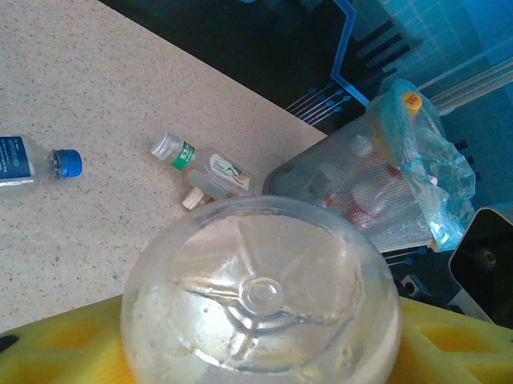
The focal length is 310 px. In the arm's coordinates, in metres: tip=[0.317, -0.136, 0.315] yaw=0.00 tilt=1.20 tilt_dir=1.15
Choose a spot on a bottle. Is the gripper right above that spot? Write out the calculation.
Bottle: pixel (27, 163)
Where the gripper would land: (260, 306)
Gap right in the image ≈ -0.056 m
Gap up in the image ≈ 0.148 m
Image right, in the arm's axes = (cos(yaw), sin(yaw)) = (cos(0.00), sin(0.00)) = (1.000, 0.000)
Image up, in the arm's axes = (-sin(yaw), cos(yaw)) = (0.000, 1.000)
Move = gap right * image right + gap up * image up = -0.056 * (1.000, 0.000) + 0.148 * (0.000, 1.000) = (-0.056, 0.148) m
New position = tip + move = (0.317, -0.136) + (-0.056, 0.148) = (0.261, 0.012) m
Distance to move = sqrt((-0.056)^2 + 0.148^2) = 0.158 m
Lined up (within 0.02 m)? 0.158 >= 0.02, so no
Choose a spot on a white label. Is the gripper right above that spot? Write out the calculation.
White label: pixel (223, 168)
Where the gripper would land: (260, 306)
Gap right in the image ≈ 0.162 m (measured in the arm's xy plane; from this camera angle, the point appears left of the landing spot)
Gap up in the image ≈ 0.251 m
Image right, in the arm's axes = (cos(yaw), sin(yaw)) = (cos(0.00), sin(0.00)) = (1.000, 0.000)
Image up, in the arm's axes = (-sin(yaw), cos(yaw)) = (0.000, 1.000)
Move = gap right * image right + gap up * image up = 0.162 * (1.000, 0.000) + 0.251 * (0.000, 1.000) = (0.162, 0.251) m
New position = tip + move = (0.317, -0.136) + (0.162, 0.251) = (0.479, 0.115) m
Distance to move = sqrt(0.162^2 + 0.251^2) = 0.299 m
Lined up (within 0.02 m)? 0.299 >= 0.02, so no
